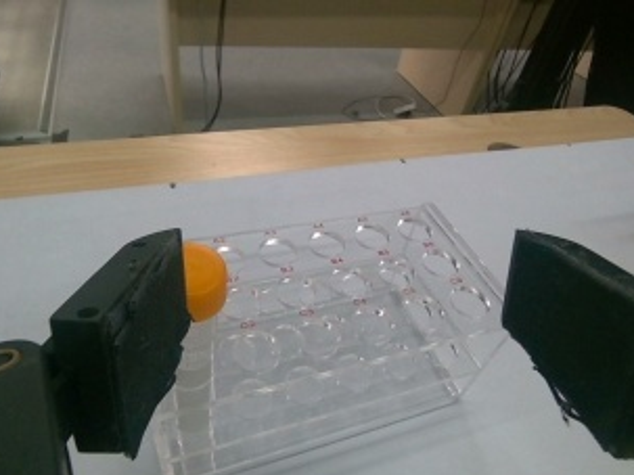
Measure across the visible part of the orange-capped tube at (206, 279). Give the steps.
Real span ≈ 2.0 cm
Endpoints: (204, 244), (209, 317)
Span in the image = √((209 - 204)² + (317 - 244)²) = 73 px
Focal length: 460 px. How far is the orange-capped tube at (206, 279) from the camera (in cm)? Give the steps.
Depth = focal length · real span / span in the image = 460 · 2.0 / 73 = 12.6 cm
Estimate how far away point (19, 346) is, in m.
0.067
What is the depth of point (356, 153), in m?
0.442
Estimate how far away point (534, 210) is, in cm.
37.4
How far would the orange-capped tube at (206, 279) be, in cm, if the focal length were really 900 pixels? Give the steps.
Depth = focal length · real span / span in the image = 900 · 2.0 / 73 = 24.7 cm
